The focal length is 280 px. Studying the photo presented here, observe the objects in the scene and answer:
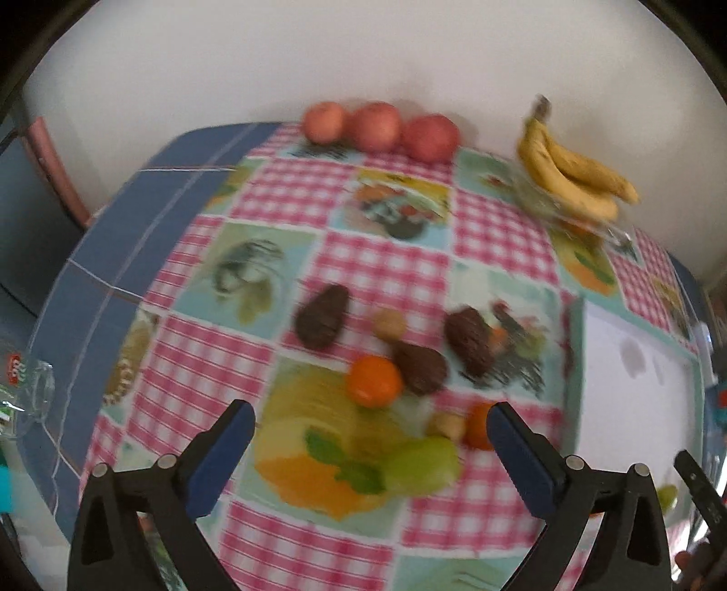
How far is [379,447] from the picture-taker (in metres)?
0.179

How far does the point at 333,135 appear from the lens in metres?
0.325

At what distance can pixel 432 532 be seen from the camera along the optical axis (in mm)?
150

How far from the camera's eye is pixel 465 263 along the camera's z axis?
0.811ft

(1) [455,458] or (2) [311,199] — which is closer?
(1) [455,458]

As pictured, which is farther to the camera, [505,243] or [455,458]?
[505,243]

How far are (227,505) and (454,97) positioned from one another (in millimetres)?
541

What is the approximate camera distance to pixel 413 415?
0.190 metres

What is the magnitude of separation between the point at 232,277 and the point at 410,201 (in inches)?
7.80

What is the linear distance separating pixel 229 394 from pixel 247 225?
0.576ft

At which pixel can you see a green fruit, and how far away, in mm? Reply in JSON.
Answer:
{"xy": [423, 459], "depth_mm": 146}

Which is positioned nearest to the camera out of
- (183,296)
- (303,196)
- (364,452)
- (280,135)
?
(364,452)

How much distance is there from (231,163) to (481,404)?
42.8cm

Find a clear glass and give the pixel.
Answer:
(27, 396)

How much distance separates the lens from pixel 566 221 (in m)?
0.276

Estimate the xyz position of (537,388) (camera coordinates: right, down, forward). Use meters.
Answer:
(0.142, 0.058, 0.199)

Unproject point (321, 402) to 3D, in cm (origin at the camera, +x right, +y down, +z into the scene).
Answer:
(-3.3, 5.9, 19.2)

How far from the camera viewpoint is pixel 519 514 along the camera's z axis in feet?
0.499

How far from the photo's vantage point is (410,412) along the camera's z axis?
19.1cm
